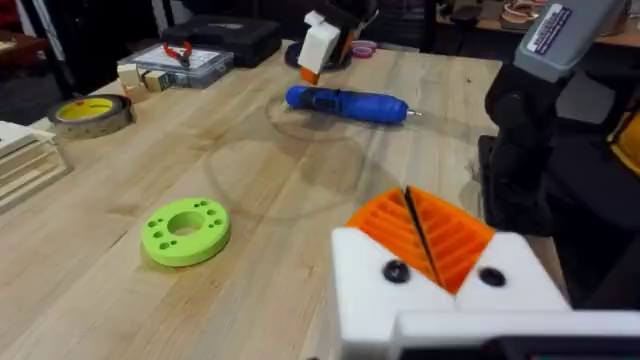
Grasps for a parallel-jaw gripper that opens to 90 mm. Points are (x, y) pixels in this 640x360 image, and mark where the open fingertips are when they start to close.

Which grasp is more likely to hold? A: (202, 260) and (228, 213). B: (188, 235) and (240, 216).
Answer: B

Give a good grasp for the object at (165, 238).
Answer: [[138, 276], [191, 227]]

